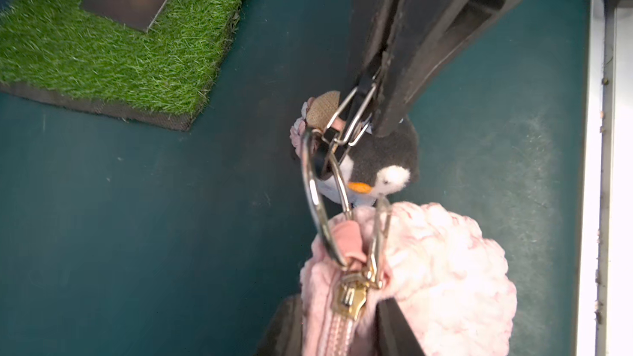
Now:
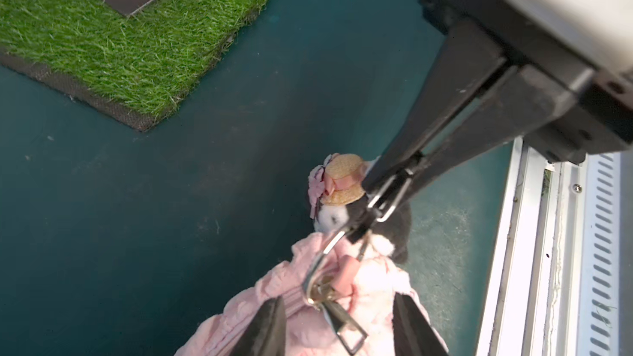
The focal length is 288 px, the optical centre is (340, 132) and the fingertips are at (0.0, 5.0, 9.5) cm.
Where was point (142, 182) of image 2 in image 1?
[195, 175]
